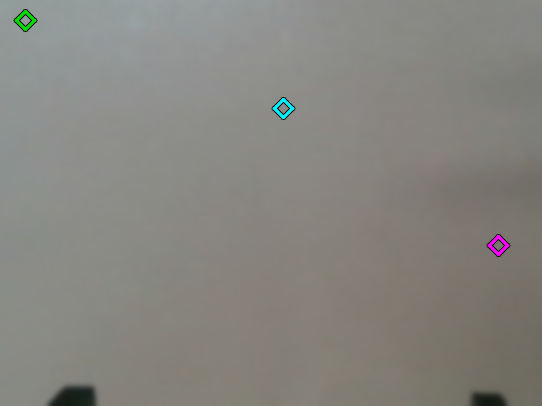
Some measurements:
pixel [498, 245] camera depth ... 62.4 centimetres
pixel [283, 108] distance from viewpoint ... 62.0 centimetres
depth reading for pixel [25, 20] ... 63.7 centimetres
